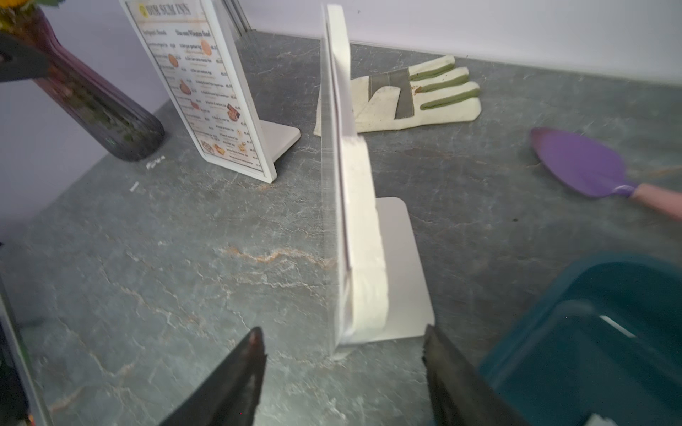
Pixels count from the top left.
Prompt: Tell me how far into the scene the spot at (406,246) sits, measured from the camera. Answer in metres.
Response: 0.273

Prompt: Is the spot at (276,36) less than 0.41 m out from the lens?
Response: No

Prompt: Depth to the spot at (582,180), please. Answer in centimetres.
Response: 25.9

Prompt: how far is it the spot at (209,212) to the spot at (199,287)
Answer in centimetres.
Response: 10.8

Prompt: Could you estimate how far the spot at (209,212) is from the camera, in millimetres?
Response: 363

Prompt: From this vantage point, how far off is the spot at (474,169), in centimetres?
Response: 30.6

